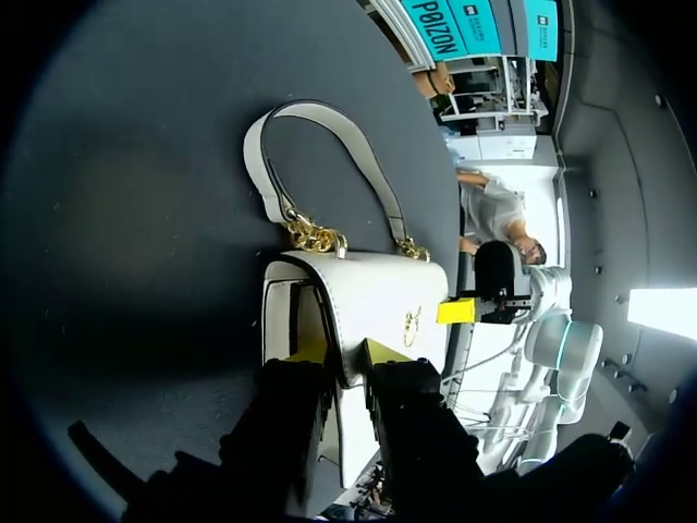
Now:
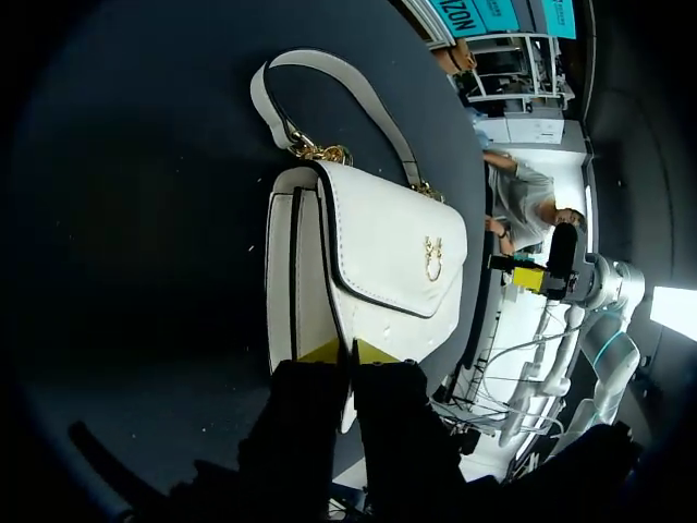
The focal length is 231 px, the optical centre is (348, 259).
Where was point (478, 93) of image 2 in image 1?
[452, 112]
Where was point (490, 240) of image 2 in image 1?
[463, 261]
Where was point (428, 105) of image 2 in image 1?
[411, 141]
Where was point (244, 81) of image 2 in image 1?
[237, 136]
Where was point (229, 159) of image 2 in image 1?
[224, 237]
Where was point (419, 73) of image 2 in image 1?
[404, 107]
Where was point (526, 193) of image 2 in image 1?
[494, 213]
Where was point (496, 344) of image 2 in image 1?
[471, 357]
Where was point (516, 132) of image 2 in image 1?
[488, 149]
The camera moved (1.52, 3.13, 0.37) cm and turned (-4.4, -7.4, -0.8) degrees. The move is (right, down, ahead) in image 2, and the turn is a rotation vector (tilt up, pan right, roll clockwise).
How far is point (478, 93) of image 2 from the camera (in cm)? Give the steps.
Same point in image 1: (452, 112)
Lens distortion: too large to triangulate
Depth by eye: about 237.0 cm
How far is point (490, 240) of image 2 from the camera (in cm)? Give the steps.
Same point in image 1: (463, 261)
Lens distortion: too large to triangulate
Depth by eye: about 91.6 cm
